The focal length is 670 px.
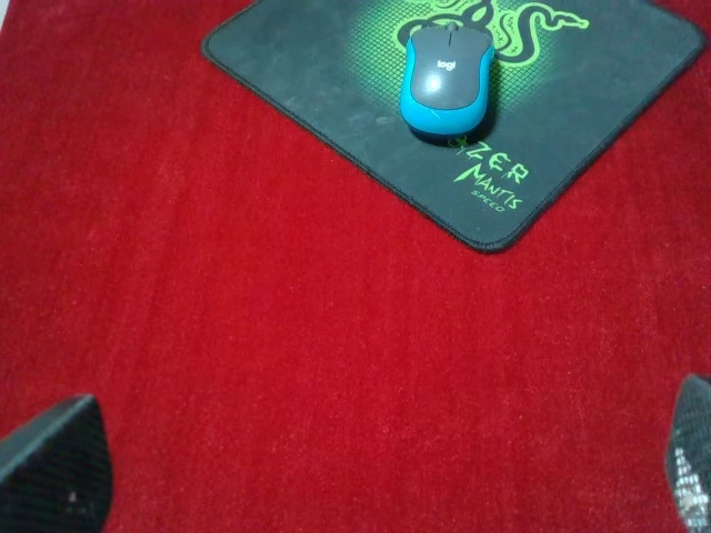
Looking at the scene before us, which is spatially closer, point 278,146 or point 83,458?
point 83,458

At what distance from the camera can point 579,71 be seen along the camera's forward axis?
0.463 m

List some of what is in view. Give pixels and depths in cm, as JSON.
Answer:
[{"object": "mouse", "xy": [446, 80], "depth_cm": 41.7}]

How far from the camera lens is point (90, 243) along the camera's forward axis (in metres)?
0.411

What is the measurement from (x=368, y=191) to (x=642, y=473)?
0.330 meters

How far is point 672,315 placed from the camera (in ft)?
1.224

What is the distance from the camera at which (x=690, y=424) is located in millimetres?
104

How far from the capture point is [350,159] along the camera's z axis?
0.436m

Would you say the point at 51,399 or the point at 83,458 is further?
the point at 51,399

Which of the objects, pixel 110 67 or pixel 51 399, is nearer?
pixel 51 399

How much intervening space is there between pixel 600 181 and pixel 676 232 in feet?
0.175

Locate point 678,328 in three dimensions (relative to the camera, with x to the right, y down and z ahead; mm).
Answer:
(172, 31, 370)

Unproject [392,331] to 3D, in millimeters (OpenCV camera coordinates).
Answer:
(17, 34, 375)

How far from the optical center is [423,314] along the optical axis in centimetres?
37.9

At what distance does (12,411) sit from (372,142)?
26.1cm

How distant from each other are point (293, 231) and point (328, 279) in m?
0.040

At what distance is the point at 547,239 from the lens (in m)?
0.401

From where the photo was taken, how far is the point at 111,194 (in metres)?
0.429
